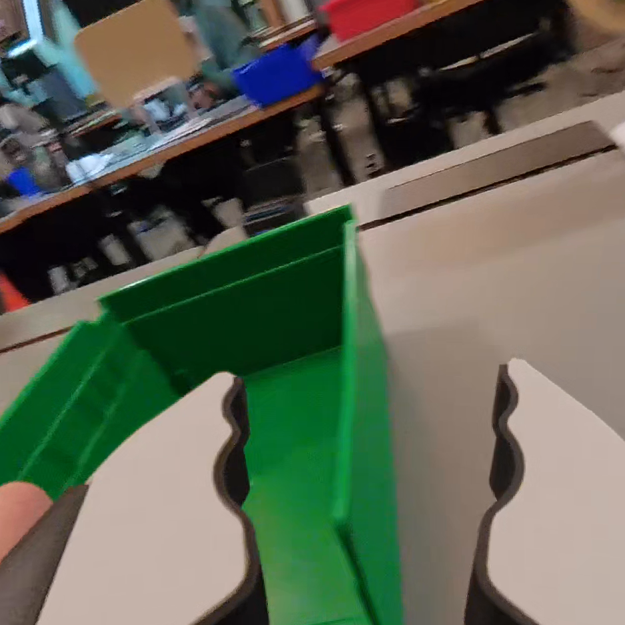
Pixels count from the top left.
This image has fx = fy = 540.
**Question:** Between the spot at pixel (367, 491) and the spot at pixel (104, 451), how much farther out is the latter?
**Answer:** Looks like 174mm.

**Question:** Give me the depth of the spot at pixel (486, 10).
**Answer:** 1785mm.

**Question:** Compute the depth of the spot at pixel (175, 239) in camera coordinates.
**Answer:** Roughly 3844mm.

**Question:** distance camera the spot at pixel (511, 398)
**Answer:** Depth: 106mm.

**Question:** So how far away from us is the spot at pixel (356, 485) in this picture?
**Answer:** That's 171mm.

